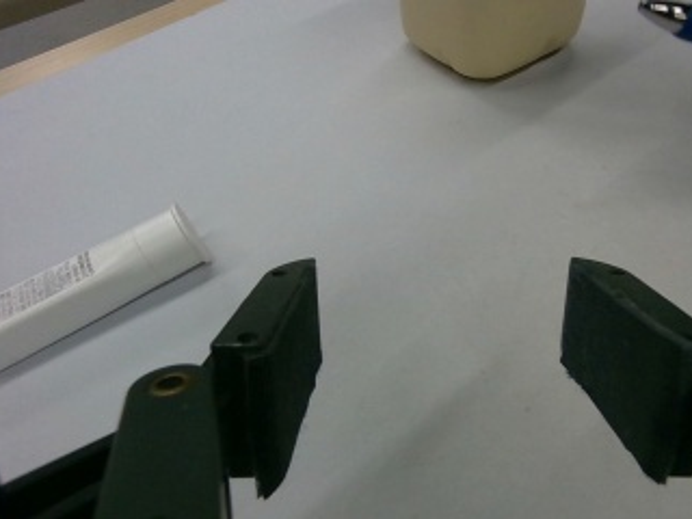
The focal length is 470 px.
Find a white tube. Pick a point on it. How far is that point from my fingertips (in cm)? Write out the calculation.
Where the fingertips would meet: at (444, 291), depth ≈ 11.4 cm
White tube: at (40, 310), depth ≈ 16.6 cm
Forward = object depth − fingertip depth = 16.6 − 11.4 = 5.2 cm
Right of the fingertips ≈ -13.9 cm
Down from the fingertips ≈ 1.0 cm
Total distance = √(forward² + right² + down²) = √(5.2² + (-13.9)² + 1.0²) = 14.9 cm
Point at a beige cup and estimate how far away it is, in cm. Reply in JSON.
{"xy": [489, 37], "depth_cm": 22.9}
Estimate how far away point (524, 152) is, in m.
0.221
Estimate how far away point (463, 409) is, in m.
0.149
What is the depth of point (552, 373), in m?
0.154
